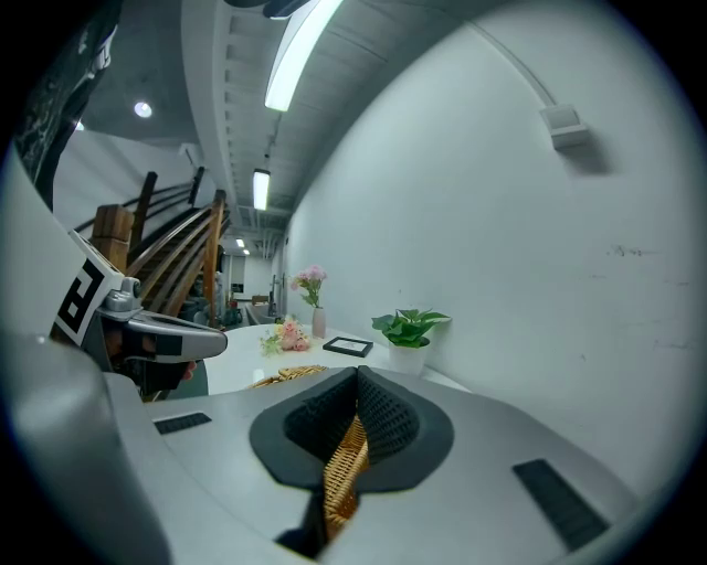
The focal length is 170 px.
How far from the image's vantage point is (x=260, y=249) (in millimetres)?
3854

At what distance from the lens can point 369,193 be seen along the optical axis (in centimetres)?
75.5

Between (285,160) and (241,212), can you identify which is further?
(241,212)

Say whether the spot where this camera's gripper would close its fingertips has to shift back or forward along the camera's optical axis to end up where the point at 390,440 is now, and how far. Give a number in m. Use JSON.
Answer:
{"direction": "back", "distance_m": 0.042}

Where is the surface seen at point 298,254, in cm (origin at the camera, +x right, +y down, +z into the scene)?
(-74.4, -40.5, 206.5)

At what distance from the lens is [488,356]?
0.31 metres

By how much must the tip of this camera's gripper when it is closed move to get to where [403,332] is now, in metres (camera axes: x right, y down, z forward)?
(0.115, 0.055, 0.266)

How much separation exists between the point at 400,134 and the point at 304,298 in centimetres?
82.6

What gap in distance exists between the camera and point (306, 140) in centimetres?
162.4

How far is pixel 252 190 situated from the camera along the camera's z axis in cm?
263.5

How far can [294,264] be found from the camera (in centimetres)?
231.8

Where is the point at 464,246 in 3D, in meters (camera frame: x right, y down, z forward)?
(0.272, -0.100, 0.377)

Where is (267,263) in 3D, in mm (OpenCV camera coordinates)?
(-2252, -576, 3935)

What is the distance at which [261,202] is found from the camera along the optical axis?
247.0 centimetres

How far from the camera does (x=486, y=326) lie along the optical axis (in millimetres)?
323

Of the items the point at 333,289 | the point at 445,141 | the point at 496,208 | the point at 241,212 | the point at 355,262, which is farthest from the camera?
the point at 241,212

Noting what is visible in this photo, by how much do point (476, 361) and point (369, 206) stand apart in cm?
73.5

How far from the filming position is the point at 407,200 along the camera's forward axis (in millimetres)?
547

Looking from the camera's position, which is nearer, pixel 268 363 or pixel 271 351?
pixel 268 363

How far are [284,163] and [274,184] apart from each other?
65.3 centimetres

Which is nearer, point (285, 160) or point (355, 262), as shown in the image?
point (355, 262)

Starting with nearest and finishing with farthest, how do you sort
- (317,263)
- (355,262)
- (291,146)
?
(355,262), (317,263), (291,146)

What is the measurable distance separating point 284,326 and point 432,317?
0.46m

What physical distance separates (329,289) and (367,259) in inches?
17.87

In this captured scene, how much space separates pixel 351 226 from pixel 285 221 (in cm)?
357.0

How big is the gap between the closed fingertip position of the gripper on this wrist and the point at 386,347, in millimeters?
550

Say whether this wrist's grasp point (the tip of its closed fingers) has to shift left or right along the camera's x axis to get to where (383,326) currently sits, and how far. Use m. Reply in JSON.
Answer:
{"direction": "right", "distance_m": 0.078}
